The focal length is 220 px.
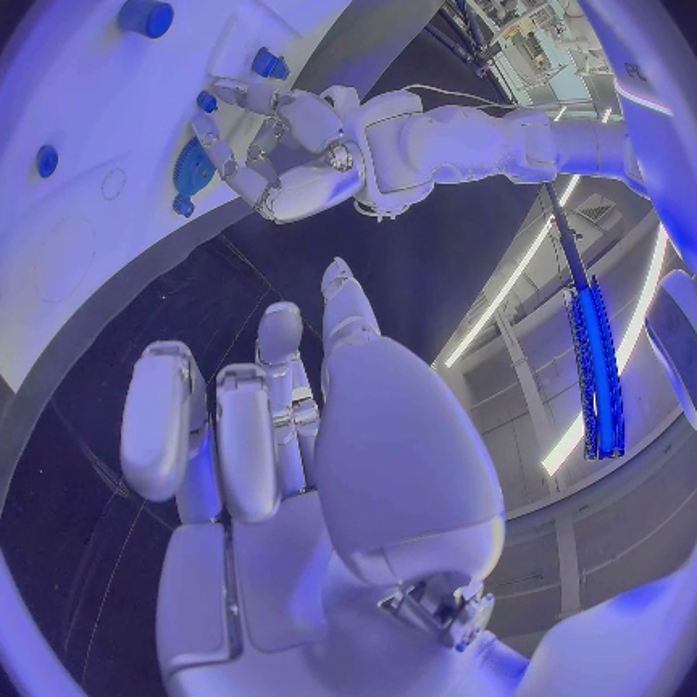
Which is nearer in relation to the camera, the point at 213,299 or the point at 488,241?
the point at 213,299

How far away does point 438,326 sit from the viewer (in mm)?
1204

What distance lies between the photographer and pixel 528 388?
5.153ft

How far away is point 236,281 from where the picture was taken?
2.793ft

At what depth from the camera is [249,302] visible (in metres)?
0.90

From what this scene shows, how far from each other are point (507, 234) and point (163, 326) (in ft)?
5.39

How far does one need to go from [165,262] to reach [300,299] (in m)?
0.80

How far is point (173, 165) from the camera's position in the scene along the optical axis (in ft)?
0.49

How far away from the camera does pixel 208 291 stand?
2.407ft

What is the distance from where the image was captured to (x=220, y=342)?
2.505ft

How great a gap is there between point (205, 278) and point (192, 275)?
0.06 m

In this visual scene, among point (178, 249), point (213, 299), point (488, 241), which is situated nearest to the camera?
point (178, 249)

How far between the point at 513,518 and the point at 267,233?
2.46 m

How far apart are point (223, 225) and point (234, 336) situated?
540 mm

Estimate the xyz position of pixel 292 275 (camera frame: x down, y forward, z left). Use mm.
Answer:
(-275, 975, 258)

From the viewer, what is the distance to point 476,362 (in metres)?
2.65

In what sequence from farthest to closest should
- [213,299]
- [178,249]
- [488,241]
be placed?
1. [488,241]
2. [213,299]
3. [178,249]

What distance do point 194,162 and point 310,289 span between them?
85.3cm

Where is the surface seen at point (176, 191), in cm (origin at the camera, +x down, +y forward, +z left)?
(-14.6, 17.7, 19.4)

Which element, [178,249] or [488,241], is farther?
[488,241]

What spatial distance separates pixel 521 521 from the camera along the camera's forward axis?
50.68 inches

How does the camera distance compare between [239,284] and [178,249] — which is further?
[239,284]

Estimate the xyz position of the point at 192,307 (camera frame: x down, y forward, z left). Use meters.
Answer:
(-0.126, 0.673, 0.570)
